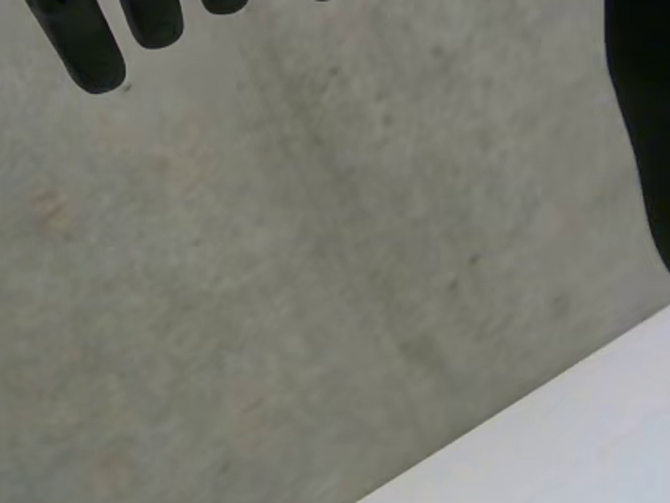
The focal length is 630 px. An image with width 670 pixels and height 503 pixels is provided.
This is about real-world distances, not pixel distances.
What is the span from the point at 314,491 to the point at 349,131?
38.3 centimetres

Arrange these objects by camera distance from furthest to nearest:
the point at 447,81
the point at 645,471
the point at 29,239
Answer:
the point at 447,81
the point at 29,239
the point at 645,471

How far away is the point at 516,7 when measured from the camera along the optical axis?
0.742 m

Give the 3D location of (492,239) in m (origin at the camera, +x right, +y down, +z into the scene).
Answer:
(0.182, -0.014, 0.722)

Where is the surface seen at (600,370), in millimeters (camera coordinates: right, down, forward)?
(295, 132, 695)

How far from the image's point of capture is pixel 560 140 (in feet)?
2.464

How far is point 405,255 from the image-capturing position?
69.4 cm

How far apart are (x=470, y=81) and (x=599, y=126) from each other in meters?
0.181

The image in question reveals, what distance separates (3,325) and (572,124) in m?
0.663

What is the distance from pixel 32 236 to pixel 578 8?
2.237ft

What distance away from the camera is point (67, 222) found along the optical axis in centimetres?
60.3

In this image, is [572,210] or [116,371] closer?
[116,371]

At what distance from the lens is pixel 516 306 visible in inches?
28.62

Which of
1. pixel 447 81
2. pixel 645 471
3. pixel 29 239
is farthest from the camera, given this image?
pixel 447 81

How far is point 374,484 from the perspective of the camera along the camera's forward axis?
0.674m

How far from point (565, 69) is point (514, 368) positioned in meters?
0.369

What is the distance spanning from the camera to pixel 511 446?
0.621 meters

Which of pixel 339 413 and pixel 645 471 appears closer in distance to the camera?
pixel 645 471

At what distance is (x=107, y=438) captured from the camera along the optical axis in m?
0.607

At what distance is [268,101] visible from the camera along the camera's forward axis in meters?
0.659

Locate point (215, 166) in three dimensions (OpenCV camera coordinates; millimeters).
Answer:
(-123, -88, 643)

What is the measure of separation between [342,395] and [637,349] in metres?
0.334

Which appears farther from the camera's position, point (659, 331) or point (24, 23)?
point (659, 331)
